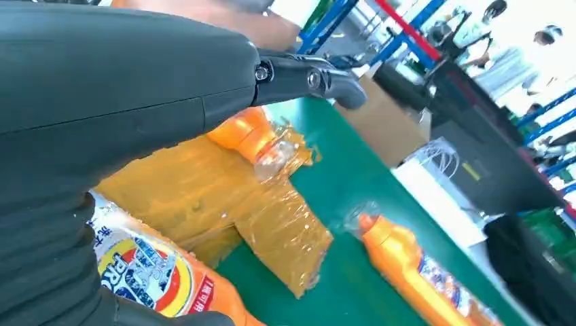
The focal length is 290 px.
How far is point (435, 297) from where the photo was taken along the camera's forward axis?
1.286 ft

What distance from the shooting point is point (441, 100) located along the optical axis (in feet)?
2.06

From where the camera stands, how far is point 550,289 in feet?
2.10

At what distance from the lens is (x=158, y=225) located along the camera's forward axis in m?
0.28

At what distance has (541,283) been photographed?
0.64 m
